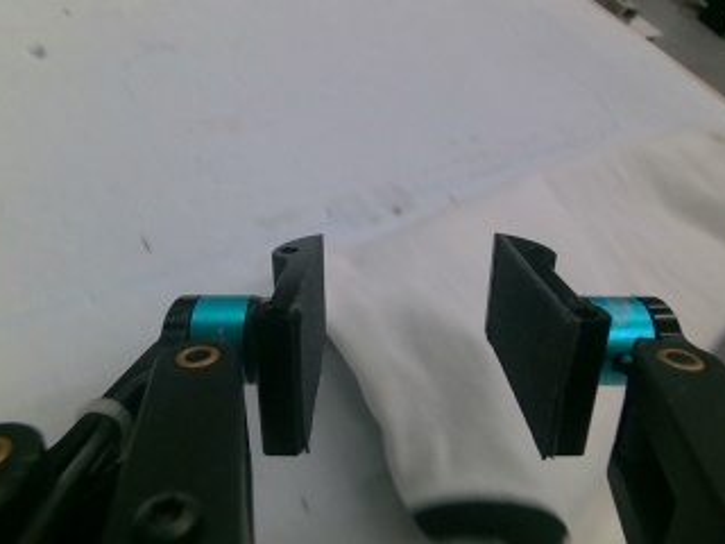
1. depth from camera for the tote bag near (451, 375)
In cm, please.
14.3 centimetres
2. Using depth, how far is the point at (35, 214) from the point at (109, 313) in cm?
4.1 centimetres
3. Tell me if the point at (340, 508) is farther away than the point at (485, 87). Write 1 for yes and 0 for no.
0
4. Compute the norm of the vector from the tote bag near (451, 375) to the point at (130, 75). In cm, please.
16.8 centimetres
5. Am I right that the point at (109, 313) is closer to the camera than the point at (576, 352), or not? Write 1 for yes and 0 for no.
0
